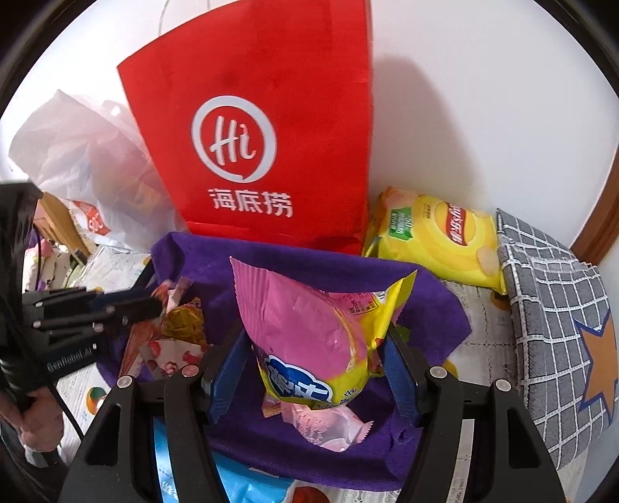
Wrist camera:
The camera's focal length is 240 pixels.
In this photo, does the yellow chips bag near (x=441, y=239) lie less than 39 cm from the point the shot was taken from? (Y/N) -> Y
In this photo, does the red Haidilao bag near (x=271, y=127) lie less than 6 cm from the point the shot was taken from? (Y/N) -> N
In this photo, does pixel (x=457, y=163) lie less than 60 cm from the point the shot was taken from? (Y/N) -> Y
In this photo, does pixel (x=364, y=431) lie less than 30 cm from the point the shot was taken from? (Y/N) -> Y
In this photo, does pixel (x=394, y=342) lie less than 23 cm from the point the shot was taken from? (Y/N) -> Y
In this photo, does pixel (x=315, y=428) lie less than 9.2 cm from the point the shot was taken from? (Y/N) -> N
